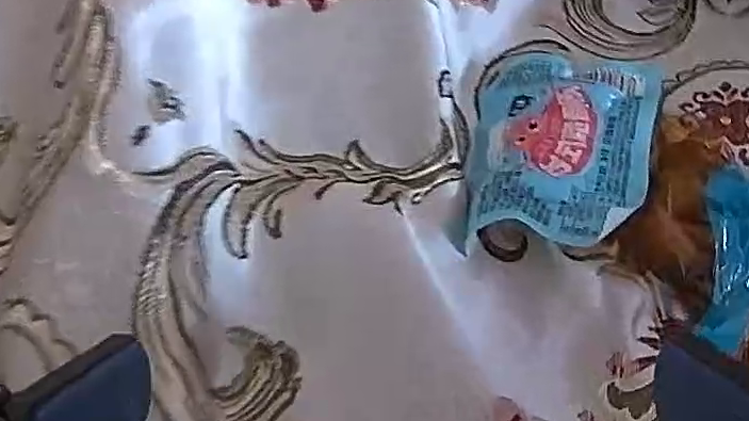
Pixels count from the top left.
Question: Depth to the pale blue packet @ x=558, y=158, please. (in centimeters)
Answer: About 25.2 centimeters.

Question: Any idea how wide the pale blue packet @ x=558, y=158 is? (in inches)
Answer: About 2.4 inches.

